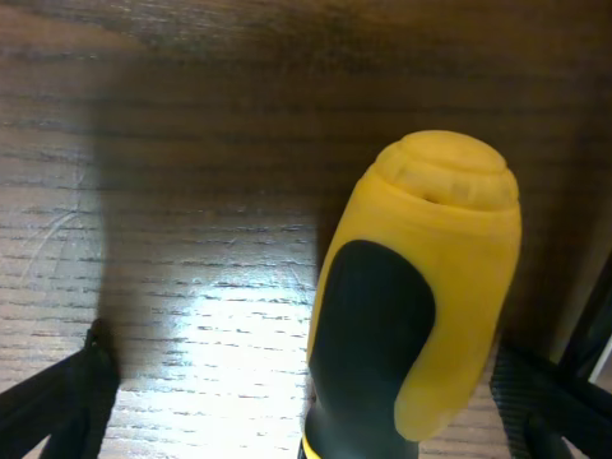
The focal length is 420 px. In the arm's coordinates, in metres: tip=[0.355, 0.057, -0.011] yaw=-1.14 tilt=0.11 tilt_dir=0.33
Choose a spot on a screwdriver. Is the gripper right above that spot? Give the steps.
Screwdriver: at (416, 274)
Where the gripper would land: (300, 379)
Offset right in the picture: about 0.015 m
Offset up in the picture: about 0.040 m
Picture right, in the arm's axes = (cos(yaw), sin(yaw)) = (cos(-1.14), sin(-1.14)) = (0.418, -0.909)
Picture up, in the arm's axes = (-sin(yaw), cos(yaw)) = (0.909, 0.418)
Move = offset right * picture right + offset up * picture up = 0.015 * (0.418, -0.909) + 0.040 * (0.909, 0.418) = (0.043, 0.003) m
Goal = tip + move = (0.355, 0.057) + (0.043, 0.003) = (0.398, 0.060) m
Distance to move = sqrt(0.043^2 + 0.003^2) = 0.043 m
Lined up (within 0.02 m)? 0.043 >= 0.02, so no
